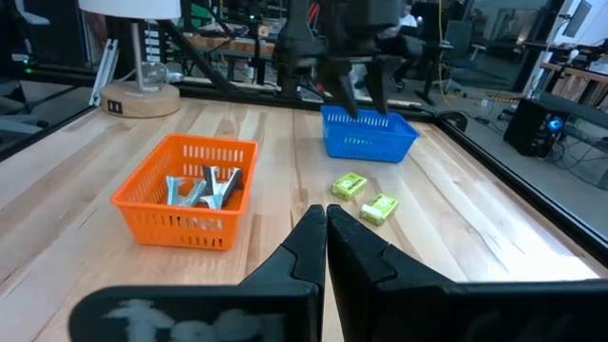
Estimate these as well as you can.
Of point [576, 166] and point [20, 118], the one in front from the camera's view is point [20, 118].
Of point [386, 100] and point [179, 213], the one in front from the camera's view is point [179, 213].
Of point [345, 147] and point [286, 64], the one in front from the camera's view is point [286, 64].
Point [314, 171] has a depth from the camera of 46.6 centimeters.
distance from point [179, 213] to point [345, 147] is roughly 29.9 centimeters
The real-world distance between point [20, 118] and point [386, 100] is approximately 261.7 centimeters.
